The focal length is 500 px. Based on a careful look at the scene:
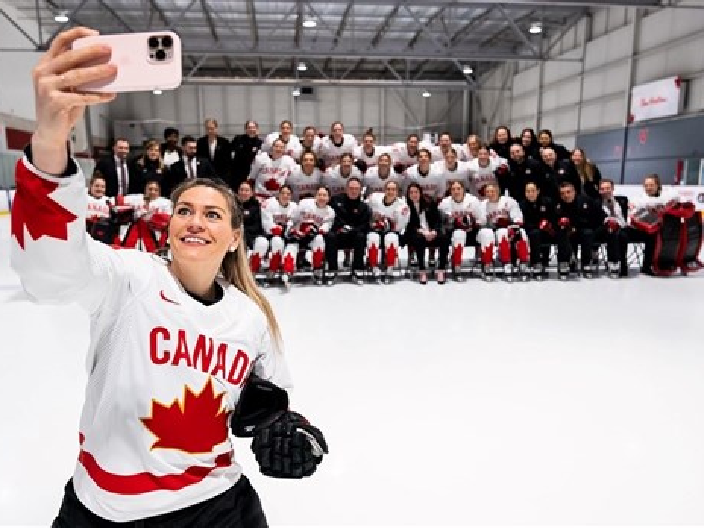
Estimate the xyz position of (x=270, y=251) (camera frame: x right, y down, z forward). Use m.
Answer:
(-0.83, -0.13, 5.12)

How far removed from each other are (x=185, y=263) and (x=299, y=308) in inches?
128

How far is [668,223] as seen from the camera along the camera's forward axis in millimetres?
5466

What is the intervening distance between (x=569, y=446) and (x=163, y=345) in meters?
1.69

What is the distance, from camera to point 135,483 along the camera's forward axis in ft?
2.86

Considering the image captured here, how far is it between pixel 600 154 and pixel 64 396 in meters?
18.6

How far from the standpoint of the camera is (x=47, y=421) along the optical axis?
2.14 meters

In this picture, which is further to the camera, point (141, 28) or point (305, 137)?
point (141, 28)

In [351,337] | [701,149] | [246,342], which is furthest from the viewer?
[701,149]

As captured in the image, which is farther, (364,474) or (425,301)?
(425,301)

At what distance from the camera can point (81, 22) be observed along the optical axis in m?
15.5

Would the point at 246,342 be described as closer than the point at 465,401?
Yes

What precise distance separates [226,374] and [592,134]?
19446 mm

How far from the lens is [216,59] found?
75.8ft

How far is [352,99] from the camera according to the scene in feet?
82.2

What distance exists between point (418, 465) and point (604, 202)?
5.01 meters

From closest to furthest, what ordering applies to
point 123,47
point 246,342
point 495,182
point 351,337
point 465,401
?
point 123,47, point 246,342, point 465,401, point 351,337, point 495,182

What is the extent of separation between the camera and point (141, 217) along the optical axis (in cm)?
505

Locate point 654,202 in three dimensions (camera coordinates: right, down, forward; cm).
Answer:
(334, -68, 554)

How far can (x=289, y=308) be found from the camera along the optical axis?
13.6ft

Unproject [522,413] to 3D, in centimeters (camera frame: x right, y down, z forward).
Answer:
(76, 67, 224)

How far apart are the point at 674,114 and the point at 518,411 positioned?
1522 centimetres

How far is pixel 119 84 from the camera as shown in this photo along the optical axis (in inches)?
24.1
